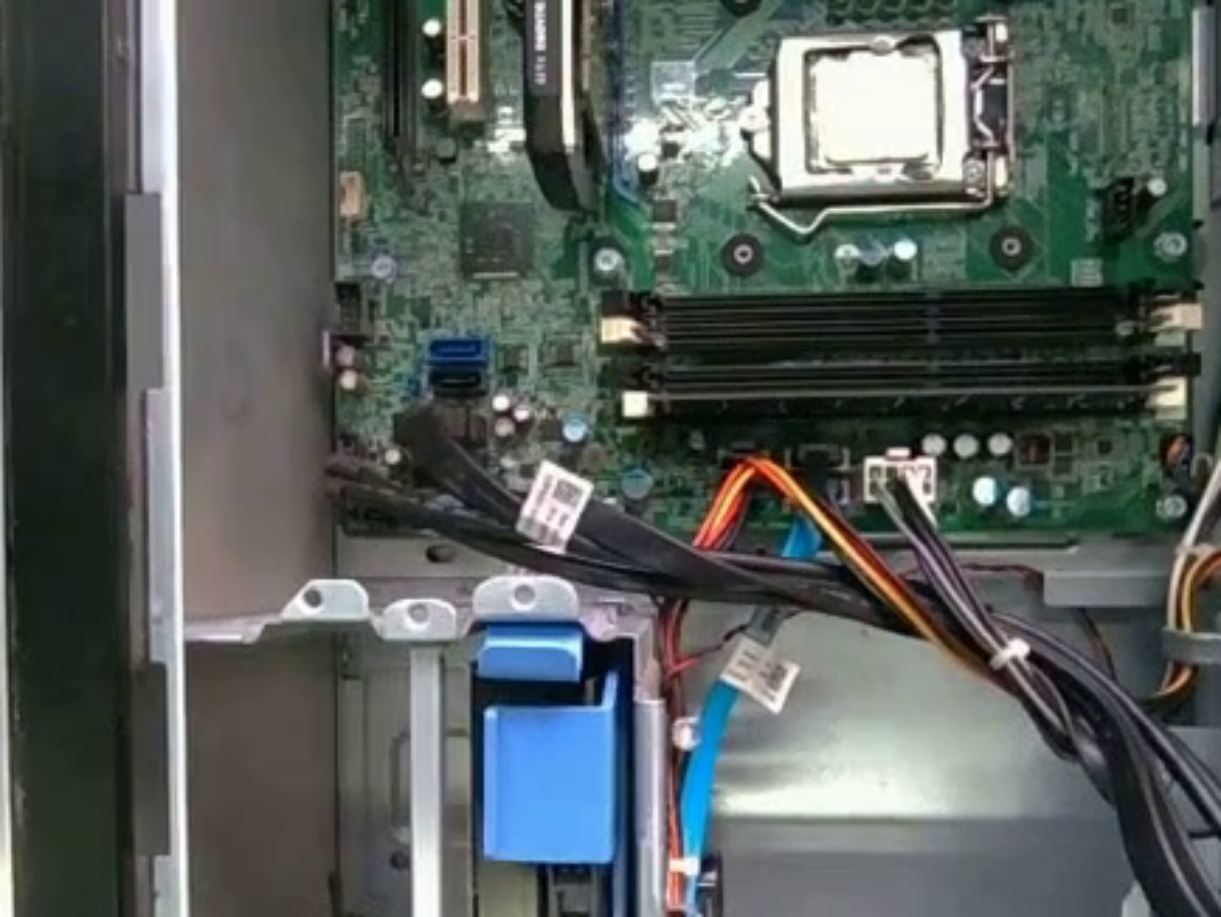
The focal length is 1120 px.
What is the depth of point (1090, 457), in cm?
31.1
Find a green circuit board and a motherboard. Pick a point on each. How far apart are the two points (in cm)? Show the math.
Green circuit board: pixel (451, 243), depth ≈ 32.5 cm
Motherboard: pixel (814, 187), depth ≈ 31.2 cm
Difference in the image plane ≈ 10.4 cm
Depth difference = 32.5 − 31.2 = 1.3 cm
Total distance = √(difference in the image plane² + depth difference²) = √(10.4² + 1.3²) = 10.5 cm
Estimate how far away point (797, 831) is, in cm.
33.8
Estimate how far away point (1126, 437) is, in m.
0.310
